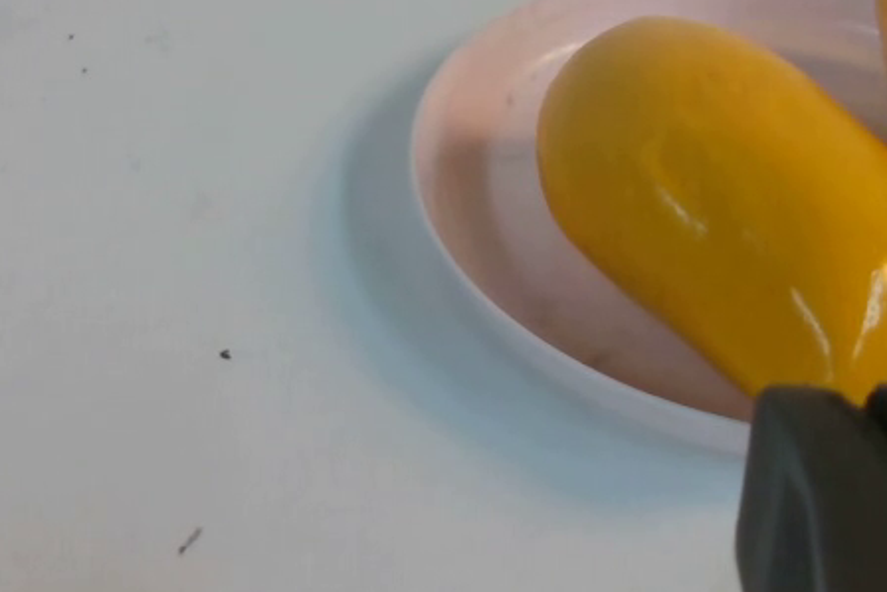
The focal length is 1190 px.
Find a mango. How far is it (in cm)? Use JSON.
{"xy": [719, 187], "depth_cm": 24.5}
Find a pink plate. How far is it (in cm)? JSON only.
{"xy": [557, 309], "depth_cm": 29.4}
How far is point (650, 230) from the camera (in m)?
0.25
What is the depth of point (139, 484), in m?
0.26
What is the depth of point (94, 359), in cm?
29.2
